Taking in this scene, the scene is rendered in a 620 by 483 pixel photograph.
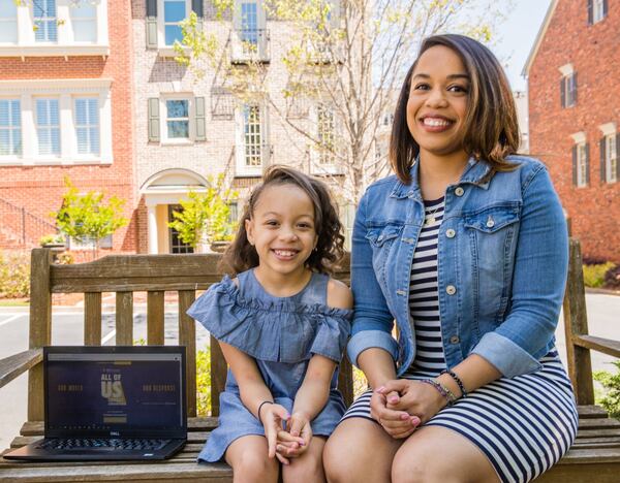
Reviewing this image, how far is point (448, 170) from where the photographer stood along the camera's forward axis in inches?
93.8

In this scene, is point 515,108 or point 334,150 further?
point 334,150

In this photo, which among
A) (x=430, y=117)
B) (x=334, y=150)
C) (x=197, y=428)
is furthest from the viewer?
(x=334, y=150)

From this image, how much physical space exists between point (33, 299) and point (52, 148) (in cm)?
1764

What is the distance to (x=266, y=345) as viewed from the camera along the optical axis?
2.46 meters

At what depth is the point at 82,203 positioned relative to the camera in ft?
56.0

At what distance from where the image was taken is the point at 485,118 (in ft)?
7.27

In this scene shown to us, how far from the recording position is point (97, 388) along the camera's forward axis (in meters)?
2.60

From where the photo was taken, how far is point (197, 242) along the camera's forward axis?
1614 centimetres

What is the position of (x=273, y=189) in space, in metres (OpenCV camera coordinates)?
(-0.14, -0.20, 2.49)

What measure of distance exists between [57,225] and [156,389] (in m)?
17.0

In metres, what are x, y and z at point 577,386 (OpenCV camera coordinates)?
(1.23, 0.67, 2.94)

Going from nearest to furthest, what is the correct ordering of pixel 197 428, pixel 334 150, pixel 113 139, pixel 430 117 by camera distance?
pixel 430 117, pixel 197 428, pixel 334 150, pixel 113 139

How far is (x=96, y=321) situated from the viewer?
291 centimetres

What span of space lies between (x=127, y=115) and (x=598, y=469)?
18.6 metres

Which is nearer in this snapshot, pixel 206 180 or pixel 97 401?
pixel 97 401

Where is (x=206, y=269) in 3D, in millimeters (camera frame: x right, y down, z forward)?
(-476, 130, 2922)

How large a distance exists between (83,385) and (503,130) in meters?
1.93

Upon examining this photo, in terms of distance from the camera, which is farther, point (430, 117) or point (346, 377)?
point (346, 377)

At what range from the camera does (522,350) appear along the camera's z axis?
6.77 ft

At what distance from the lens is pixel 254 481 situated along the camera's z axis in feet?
6.59

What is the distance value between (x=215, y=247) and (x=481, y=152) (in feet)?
21.3

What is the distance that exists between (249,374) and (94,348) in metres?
0.67
